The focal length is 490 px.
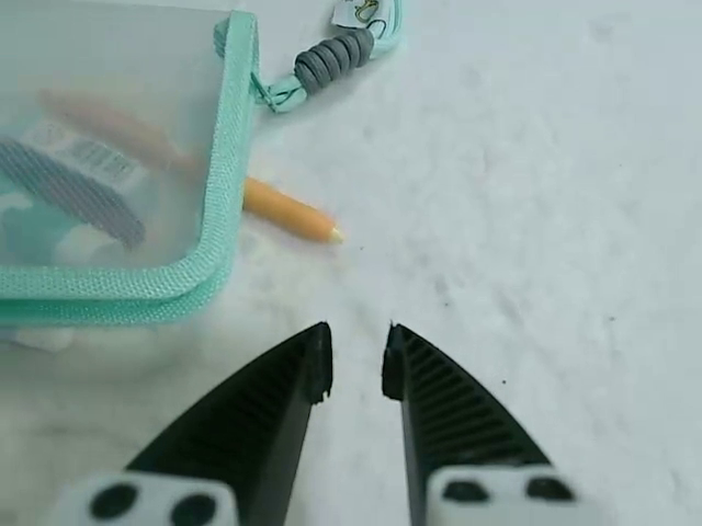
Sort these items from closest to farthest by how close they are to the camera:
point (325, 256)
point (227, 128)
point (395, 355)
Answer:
point (395, 355) < point (227, 128) < point (325, 256)

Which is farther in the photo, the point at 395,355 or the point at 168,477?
the point at 395,355

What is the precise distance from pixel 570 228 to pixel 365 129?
0.110 m

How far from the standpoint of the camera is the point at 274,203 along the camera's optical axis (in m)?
0.215

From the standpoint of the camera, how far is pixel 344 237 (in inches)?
8.76

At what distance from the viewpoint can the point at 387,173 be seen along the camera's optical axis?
0.239 metres

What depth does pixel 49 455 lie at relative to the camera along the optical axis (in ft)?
0.574

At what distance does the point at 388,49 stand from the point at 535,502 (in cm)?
25.1

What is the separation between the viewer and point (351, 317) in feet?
0.678

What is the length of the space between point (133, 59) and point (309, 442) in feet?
0.661

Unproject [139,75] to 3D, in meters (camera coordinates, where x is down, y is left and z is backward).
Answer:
(-0.092, 0.108, -0.242)

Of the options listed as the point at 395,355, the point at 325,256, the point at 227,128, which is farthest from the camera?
the point at 325,256

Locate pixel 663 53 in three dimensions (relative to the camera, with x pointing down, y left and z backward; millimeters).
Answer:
(-124, -178, -291)

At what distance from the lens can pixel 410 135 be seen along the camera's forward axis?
25.1cm

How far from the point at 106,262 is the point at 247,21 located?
109 mm

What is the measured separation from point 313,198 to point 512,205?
0.313 feet

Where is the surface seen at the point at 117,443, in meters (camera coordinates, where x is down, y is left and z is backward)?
(0.065, 0.087, -0.179)

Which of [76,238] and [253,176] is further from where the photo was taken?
[253,176]

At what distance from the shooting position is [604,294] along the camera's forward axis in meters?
0.221

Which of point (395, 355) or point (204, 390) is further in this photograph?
point (204, 390)

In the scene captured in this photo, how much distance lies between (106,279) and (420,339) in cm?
9.3

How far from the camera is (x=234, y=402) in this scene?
0.338 feet

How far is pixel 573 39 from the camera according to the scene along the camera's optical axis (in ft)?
0.951
